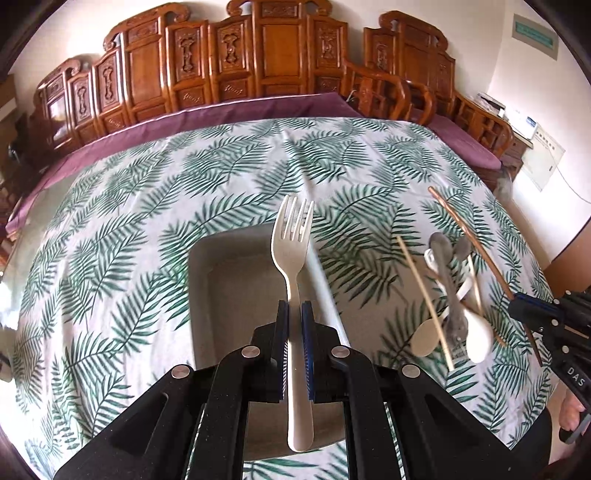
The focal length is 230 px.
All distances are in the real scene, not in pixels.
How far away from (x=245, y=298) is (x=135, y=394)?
17.5 cm

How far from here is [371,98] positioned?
29.43 inches

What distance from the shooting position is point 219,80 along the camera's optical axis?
0.839 metres

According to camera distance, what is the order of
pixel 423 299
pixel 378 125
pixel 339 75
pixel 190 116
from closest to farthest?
pixel 423 299, pixel 378 125, pixel 190 116, pixel 339 75

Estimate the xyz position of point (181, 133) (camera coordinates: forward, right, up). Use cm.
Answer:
(47.0, -29.1, 30.0)

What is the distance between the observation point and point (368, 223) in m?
0.311

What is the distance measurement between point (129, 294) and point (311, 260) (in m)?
0.233

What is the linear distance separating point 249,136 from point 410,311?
0.454 meters

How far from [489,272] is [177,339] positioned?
45.1cm

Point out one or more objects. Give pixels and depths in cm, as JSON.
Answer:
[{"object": "cream fork", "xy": [294, 255], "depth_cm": 16.0}, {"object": "grey tray", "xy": [207, 295], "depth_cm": 23.2}]

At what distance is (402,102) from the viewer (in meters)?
0.572

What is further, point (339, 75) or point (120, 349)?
point (339, 75)

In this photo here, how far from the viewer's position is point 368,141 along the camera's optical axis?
461 mm

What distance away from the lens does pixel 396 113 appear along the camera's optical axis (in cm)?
62.1

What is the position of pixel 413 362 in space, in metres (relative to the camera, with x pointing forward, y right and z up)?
(0.201, 0.128, -0.120)

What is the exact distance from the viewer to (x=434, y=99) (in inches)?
22.22

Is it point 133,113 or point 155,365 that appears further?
point 133,113

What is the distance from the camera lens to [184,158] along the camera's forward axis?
0.400 meters
